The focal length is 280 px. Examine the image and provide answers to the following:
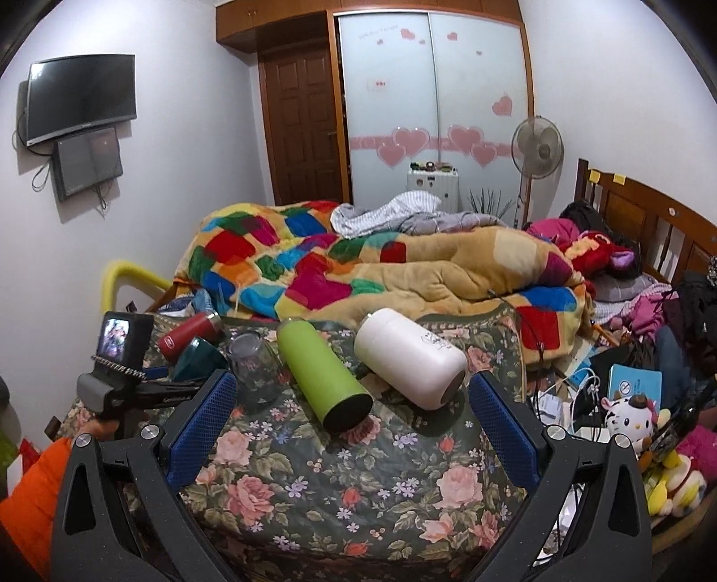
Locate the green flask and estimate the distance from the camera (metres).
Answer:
(322, 376), 0.305 metres

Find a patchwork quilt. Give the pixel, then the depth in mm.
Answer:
(358, 273), 764 mm

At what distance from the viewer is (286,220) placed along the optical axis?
1.043m

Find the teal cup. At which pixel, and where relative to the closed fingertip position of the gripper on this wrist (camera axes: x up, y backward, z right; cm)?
(197, 355), offset (-4.6, -20.7, -21.2)

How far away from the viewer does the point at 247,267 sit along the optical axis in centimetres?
78.6

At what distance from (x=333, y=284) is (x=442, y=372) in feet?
1.609

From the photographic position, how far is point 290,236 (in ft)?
3.331

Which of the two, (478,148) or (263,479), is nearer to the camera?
(263,479)

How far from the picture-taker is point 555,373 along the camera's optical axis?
517 mm

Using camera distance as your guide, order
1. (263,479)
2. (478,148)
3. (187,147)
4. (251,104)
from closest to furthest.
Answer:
(263,479) → (187,147) → (478,148) → (251,104)

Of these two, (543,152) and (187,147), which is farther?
(187,147)

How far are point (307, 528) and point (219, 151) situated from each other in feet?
7.937

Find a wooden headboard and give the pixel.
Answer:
(650, 223)

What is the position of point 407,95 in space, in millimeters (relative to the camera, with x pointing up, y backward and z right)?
(1468, -1608, 423)

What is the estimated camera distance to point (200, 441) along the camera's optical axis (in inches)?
3.08

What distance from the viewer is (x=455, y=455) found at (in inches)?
10.08

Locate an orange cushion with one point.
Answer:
[31,492]

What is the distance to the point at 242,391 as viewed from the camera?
0.350 metres

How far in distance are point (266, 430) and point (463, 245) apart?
62.0 cm

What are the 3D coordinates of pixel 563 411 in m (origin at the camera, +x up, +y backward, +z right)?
(-0.239, -0.411, 0.442)

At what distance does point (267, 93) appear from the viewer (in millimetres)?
2173

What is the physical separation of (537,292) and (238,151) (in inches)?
100.21
